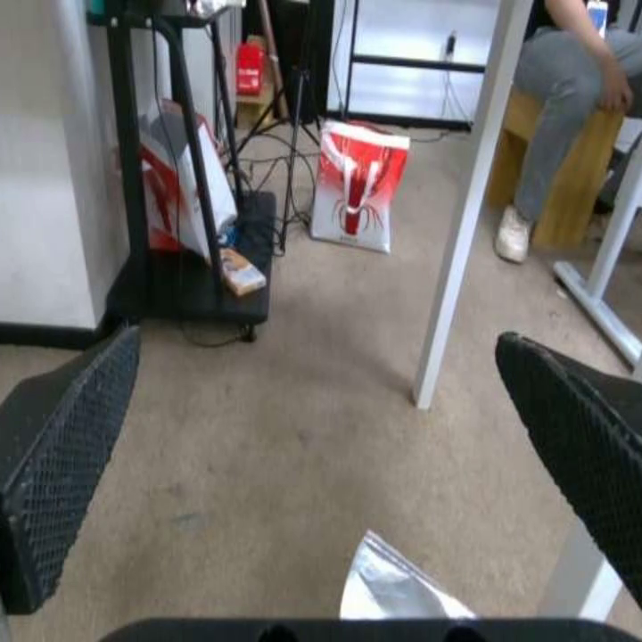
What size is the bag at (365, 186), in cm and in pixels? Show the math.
Real span ≈ 26.2 cm
Edges: (318, 178), (393, 192)
Span in the image = √((393 − 318)² + (192 − 178)²) = 76 px
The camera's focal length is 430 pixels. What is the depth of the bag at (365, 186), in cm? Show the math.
Distance = focal length × real span ÷ span in the image = 430 × 26.2 ÷ 76 = 148.2 cm
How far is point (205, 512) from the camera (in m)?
0.806
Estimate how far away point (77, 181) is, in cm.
93.8
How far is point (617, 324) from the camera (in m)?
1.266
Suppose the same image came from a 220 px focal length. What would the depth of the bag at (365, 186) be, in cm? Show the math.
Distance = focal length × real span ÷ span in the image = 220 × 26.2 ÷ 76 = 75.8 cm
